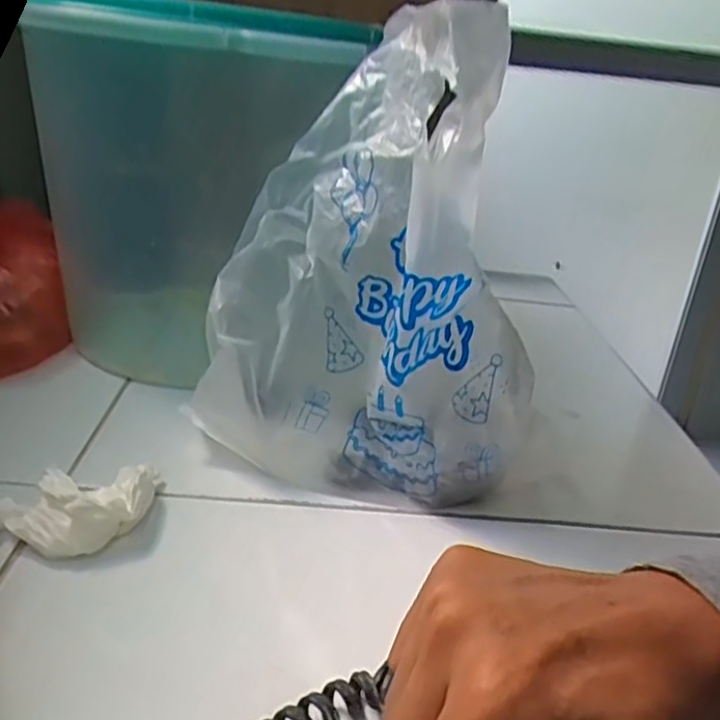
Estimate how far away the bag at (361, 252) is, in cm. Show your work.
Opposite edges: (440, 0), (351, 484)
Real size ~ 26.9 cm
Size in the image = sqrt((440 - 351)**2 + (484 - 0)**2) = 492 px
Focal length ~ 730 px
Distance = focal length * real size / size in the image = 730 * 26.9 / 492 = 39.9 cm
